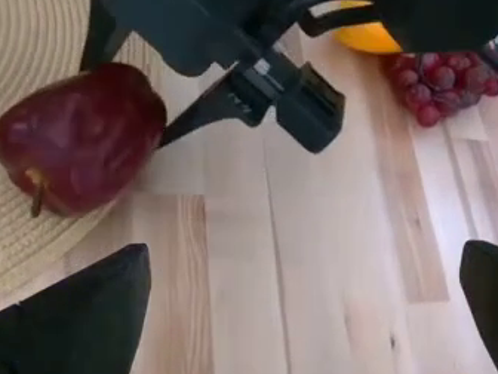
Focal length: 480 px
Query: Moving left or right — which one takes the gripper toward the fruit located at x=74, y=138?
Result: Left
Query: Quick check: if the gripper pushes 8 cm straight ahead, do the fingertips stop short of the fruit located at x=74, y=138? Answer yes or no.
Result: Yes
